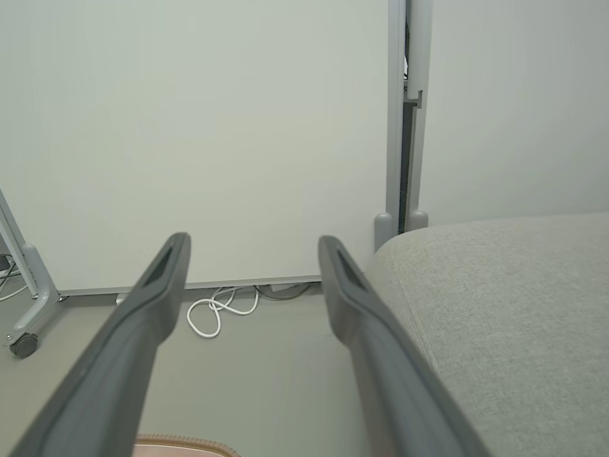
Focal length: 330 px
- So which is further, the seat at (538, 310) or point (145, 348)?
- the seat at (538, 310)
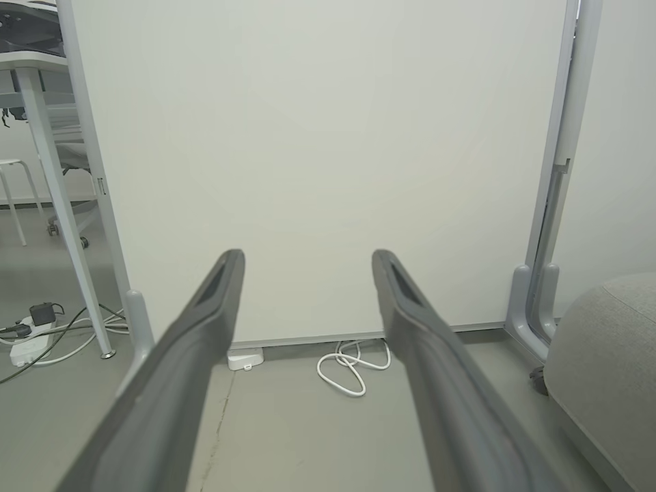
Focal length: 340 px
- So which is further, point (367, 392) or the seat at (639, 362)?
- point (367, 392)
